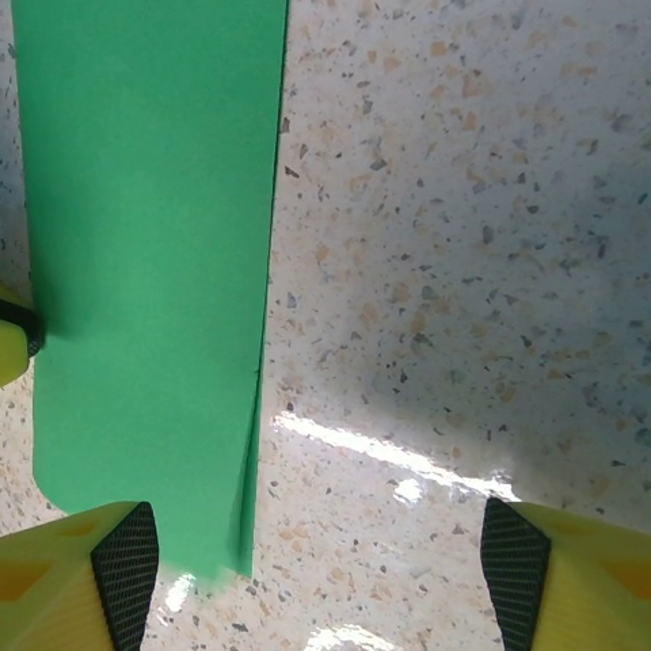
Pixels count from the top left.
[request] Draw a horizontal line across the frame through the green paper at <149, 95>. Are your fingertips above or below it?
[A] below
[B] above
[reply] A
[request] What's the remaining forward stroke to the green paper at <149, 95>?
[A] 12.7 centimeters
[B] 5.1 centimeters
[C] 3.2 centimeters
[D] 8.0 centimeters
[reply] D
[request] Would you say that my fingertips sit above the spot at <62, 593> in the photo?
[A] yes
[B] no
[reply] A
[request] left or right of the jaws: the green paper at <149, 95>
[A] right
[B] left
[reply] B
